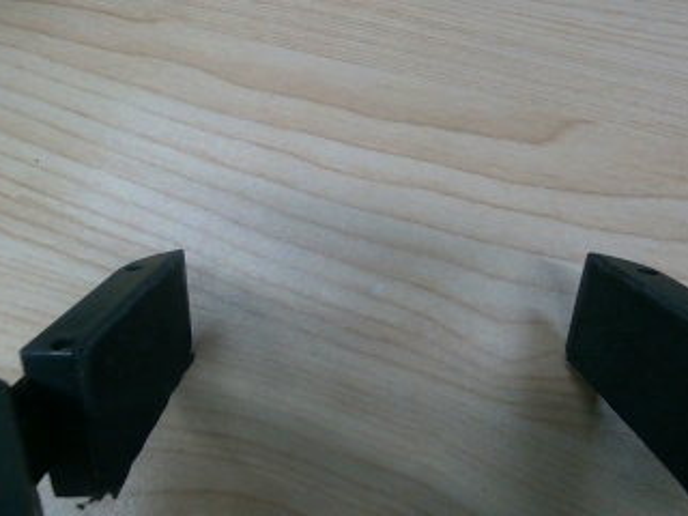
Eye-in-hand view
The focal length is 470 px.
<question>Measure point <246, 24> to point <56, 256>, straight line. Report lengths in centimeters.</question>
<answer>Close to 9.2 centimeters.</answer>
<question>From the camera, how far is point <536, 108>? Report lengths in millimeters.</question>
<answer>Looks like 134 millimeters.</answer>
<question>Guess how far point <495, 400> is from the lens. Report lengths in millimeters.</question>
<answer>Approximately 96 millimeters.</answer>
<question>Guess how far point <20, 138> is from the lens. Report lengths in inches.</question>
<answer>It's roughly 5.0 inches from the lens.</answer>
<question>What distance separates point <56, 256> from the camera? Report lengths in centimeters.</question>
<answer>Maybe 11.0 centimeters.</answer>
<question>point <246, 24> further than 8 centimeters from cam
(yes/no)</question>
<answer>yes</answer>
